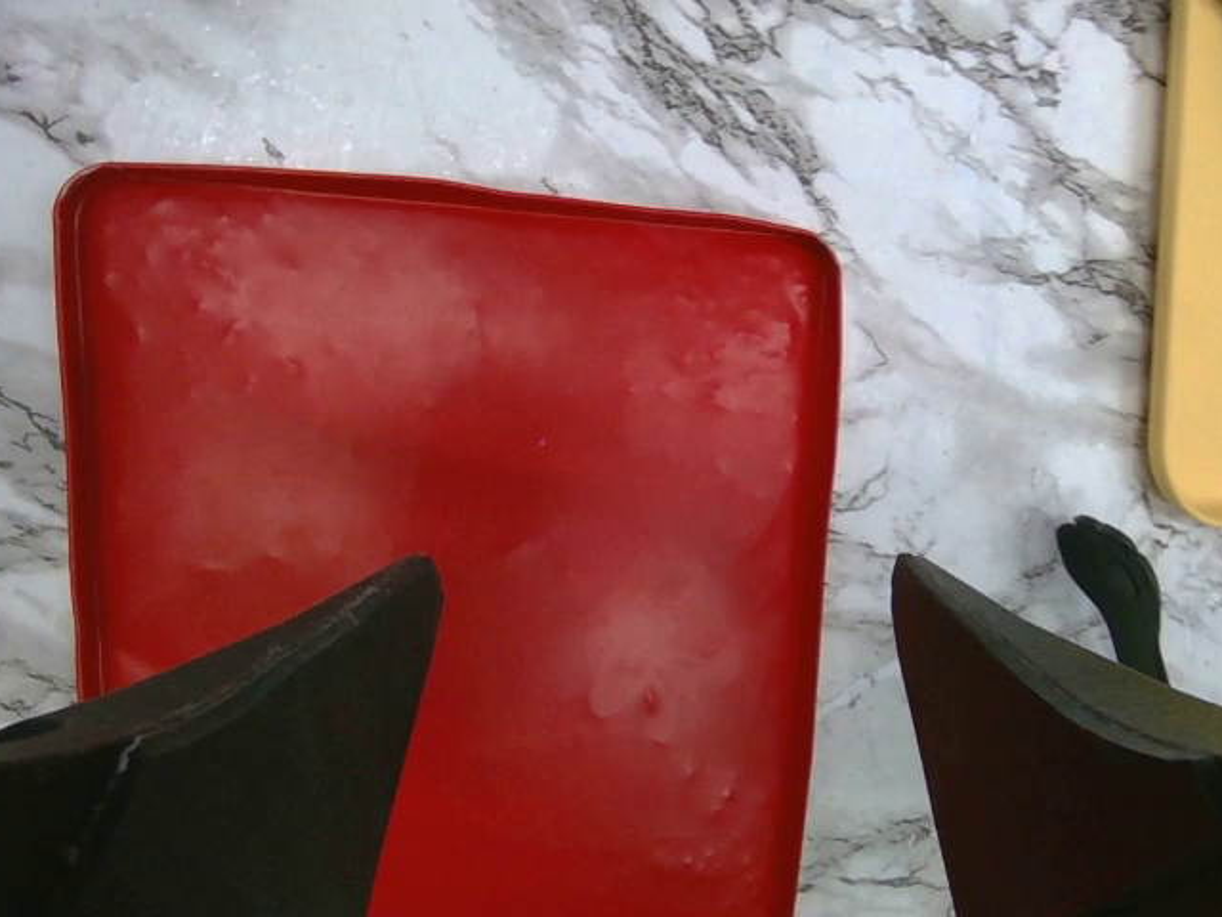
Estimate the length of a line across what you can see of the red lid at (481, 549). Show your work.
Real size ≈ 20.7 cm
Opposite edges: (69, 530), (824, 566)
Apparent size = √((824 − 69)² + (566 − 530)²) = 756 px
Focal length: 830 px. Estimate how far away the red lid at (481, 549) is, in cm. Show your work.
Depth = focal length × real size ÷ apparent size = 830 × 20.7 ÷ 756 = 22.7 cm
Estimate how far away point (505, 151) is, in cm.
22.5
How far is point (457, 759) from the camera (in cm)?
24.4
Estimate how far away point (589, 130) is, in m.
0.230
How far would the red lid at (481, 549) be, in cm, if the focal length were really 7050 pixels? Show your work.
Depth = focal length × real size ÷ apparent size = 7050 × 20.7 ÷ 756 = 193.0 cm
